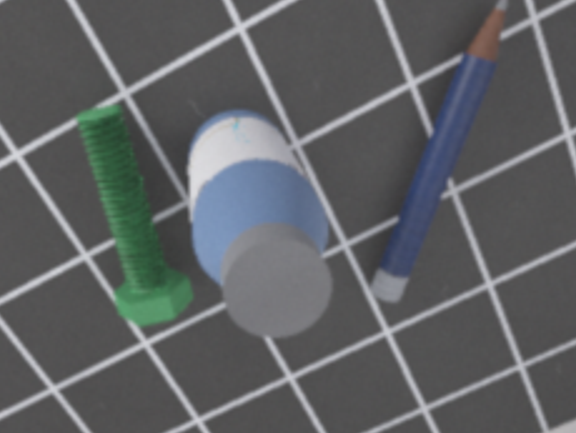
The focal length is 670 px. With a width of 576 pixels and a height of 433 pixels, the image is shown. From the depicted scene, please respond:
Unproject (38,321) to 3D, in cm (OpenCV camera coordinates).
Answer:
(-12.4, 5.2, 32.2)

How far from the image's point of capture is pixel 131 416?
1.142ft

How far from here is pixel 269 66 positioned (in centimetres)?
29.8

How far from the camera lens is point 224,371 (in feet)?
1.14

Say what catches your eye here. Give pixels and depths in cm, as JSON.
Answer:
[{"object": "marker", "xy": [439, 156], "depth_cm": 30.9}, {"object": "bottle", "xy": [264, 221], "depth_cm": 19.5}, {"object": "bolt", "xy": [131, 224], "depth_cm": 28.7}]

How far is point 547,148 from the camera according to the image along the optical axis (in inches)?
13.03

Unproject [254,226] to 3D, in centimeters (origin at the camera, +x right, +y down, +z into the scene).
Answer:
(-1.0, 0.3, 19.0)

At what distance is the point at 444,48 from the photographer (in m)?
0.31

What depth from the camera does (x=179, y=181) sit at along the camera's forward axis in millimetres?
309

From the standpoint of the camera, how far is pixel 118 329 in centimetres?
32.9

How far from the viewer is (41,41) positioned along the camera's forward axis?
0.918 ft
